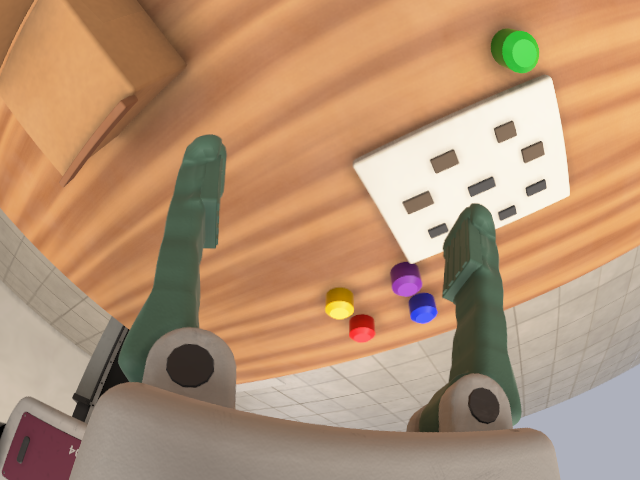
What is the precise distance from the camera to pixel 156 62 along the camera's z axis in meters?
0.150

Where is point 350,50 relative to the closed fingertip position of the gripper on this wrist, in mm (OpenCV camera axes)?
(8, -98, 41)

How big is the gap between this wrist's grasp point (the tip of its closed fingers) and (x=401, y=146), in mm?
94

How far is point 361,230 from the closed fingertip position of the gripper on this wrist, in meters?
0.133

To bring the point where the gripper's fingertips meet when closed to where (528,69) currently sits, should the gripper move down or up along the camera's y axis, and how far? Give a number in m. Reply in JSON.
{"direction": "up", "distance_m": 0.087}

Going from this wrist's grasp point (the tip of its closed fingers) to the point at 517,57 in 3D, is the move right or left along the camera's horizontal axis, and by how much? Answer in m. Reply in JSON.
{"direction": "right", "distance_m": 0.108}

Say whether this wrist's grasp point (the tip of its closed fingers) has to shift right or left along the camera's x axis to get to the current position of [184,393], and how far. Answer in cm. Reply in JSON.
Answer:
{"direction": "left", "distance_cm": 3.5}

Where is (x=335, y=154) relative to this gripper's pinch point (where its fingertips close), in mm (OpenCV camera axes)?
(0, -41, 88)

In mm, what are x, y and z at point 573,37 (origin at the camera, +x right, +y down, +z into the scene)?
(178, -142, 143)

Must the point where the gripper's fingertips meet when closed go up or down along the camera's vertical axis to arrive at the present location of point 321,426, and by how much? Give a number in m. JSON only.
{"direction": "down", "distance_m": 0.048}

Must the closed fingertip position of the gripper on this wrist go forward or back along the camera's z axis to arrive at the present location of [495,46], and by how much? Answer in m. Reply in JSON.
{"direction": "forward", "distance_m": 0.021}

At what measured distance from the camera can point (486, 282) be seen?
98 millimetres

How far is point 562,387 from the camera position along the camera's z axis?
2408mm

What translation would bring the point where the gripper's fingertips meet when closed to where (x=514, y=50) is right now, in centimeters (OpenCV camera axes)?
(10.5, -9.3, 0.9)

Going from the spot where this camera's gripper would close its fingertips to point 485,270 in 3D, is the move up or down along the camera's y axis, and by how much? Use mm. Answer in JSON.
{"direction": "down", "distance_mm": 30}

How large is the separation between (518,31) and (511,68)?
0.082ft

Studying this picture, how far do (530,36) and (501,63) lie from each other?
28mm

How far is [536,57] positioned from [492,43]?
3.0 cm

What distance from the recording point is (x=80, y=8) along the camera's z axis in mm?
102

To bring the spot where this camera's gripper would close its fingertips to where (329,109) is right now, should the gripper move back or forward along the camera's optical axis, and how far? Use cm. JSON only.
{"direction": "forward", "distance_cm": 6.7}
